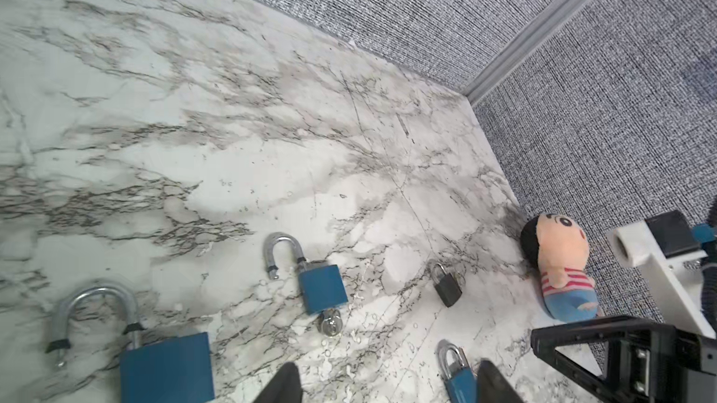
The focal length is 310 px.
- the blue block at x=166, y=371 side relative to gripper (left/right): left
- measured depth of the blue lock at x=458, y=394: 7.9 centimeters
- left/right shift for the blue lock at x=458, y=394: right 1.9 centimeters
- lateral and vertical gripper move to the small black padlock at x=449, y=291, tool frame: right 7.9 centimeters, then down 17.4 centimeters
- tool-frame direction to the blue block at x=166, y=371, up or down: down
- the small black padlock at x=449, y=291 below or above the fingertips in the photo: above
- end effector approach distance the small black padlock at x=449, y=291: 23.0 centimeters
